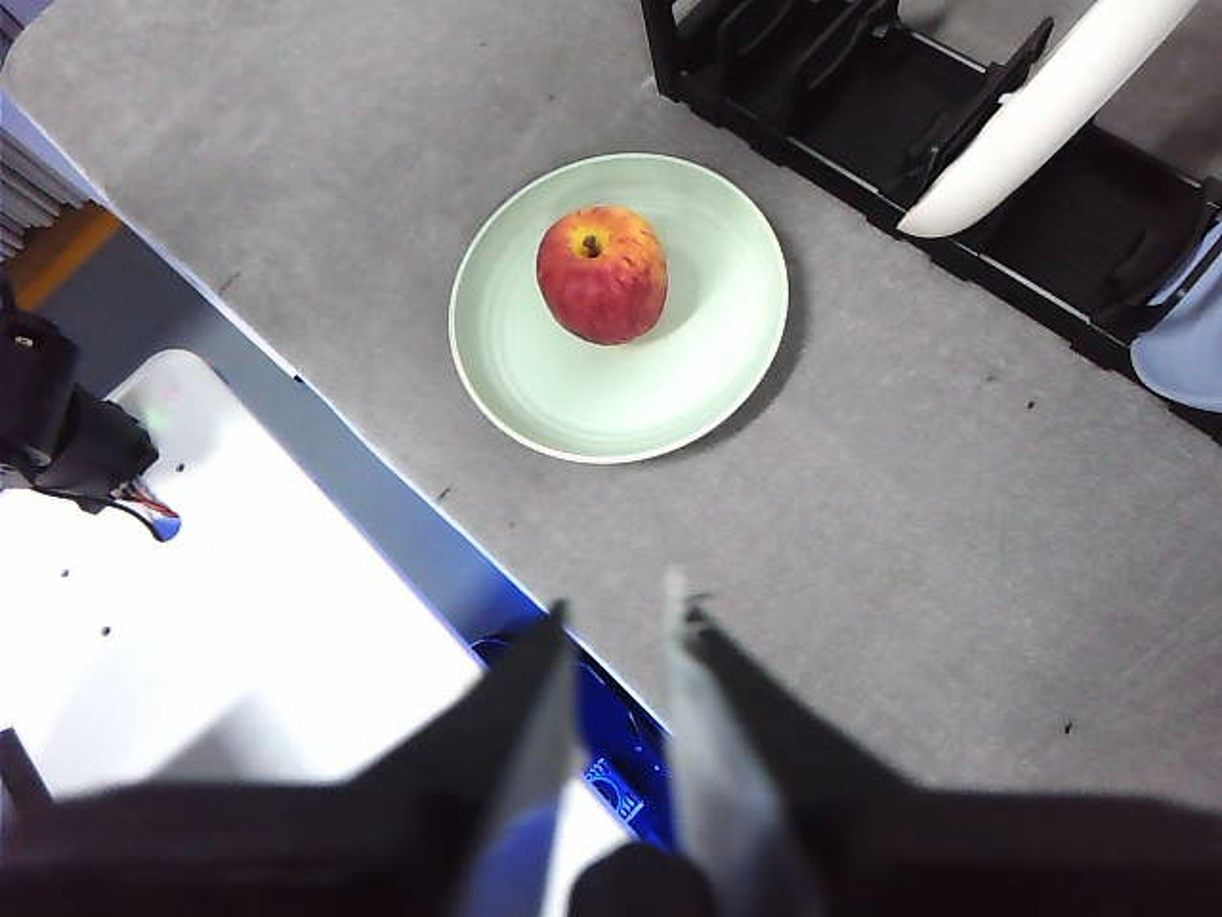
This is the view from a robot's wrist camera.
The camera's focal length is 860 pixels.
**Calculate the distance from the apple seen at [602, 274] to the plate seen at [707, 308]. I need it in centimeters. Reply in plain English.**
A string stretched from the apple seen at [602, 274] to the plate seen at [707, 308] would measure 7.9 cm.

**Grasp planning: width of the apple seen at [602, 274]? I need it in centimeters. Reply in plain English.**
The width across the apple seen at [602, 274] works out to 7.1 cm.

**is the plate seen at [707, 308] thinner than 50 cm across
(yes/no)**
Yes

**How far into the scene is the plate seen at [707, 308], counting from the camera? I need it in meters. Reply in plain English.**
From the viewpoint of this photo, the plate seen at [707, 308] is 0.502 m away.

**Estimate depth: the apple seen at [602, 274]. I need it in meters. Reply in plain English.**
In this image, the depth of the apple seen at [602, 274] is roughly 0.451 m.

